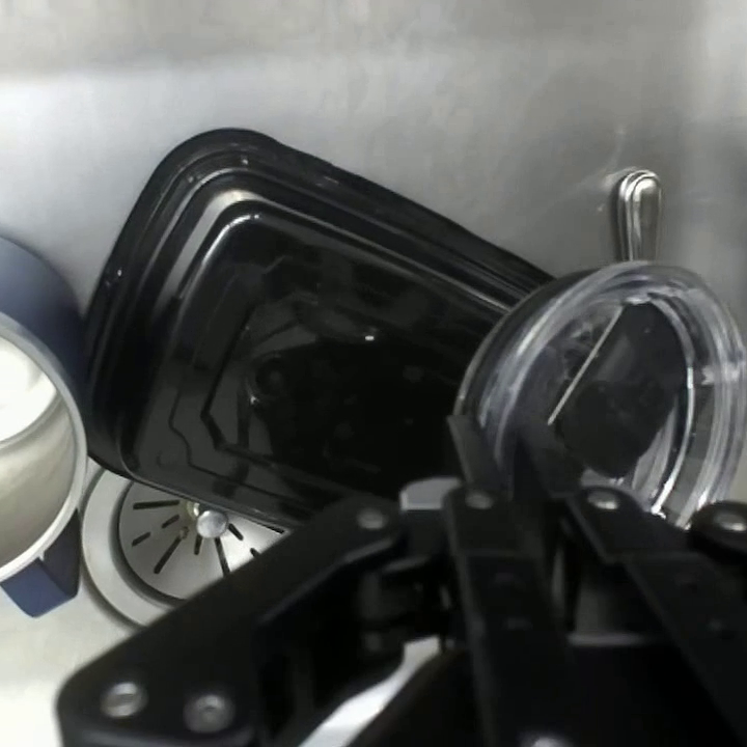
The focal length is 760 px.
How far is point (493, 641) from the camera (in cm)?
8.6
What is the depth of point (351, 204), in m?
0.28
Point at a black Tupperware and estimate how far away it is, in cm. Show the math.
Pixel: (303, 302)
Edge pixels: (211, 502), (371, 182)
Apparent span = √((371 - 211)² + (502 - 182)²) = 358 px
Real span ≈ 13.6 cm
Depth = focal length · real span / apparent span = 760 · 13.6 / 358 = 28.9 cm
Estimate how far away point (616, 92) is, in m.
0.32
